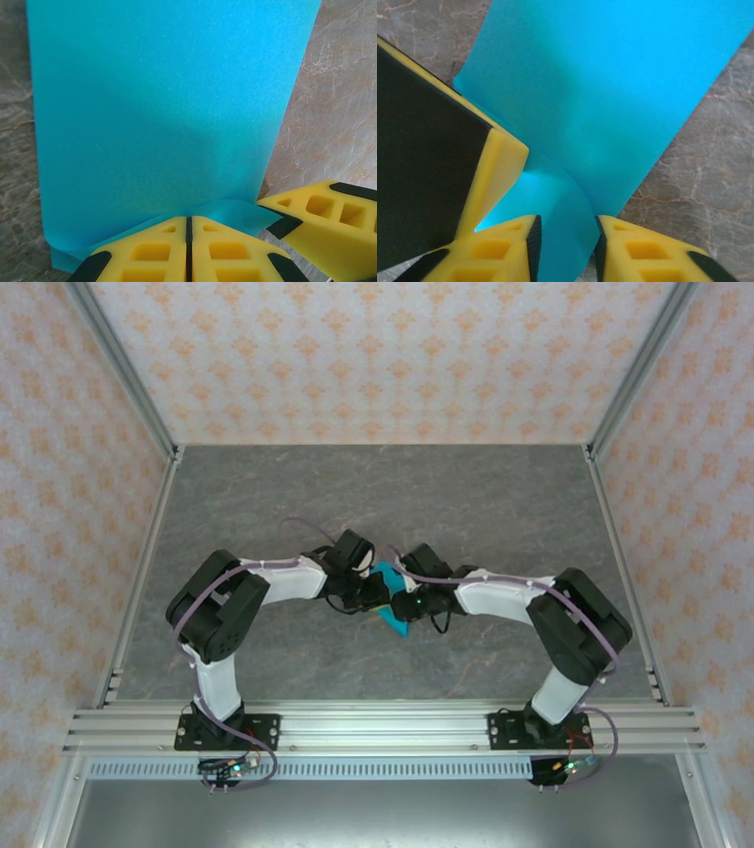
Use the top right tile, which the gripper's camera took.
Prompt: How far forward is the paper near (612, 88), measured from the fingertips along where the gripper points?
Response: about 0.8 inches

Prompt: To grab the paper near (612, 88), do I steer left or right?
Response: right

